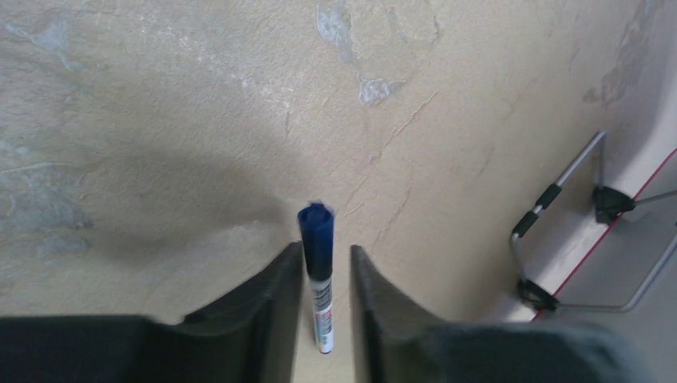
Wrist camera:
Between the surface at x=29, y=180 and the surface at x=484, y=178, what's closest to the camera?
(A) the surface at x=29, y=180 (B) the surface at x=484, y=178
A
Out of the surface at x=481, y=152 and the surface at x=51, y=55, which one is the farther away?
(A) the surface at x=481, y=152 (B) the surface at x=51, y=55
A
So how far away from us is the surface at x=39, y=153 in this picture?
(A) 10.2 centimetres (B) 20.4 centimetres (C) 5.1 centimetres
A
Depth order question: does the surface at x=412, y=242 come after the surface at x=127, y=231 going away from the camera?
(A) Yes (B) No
A
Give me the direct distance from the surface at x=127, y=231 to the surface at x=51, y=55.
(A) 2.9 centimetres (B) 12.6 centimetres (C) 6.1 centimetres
C
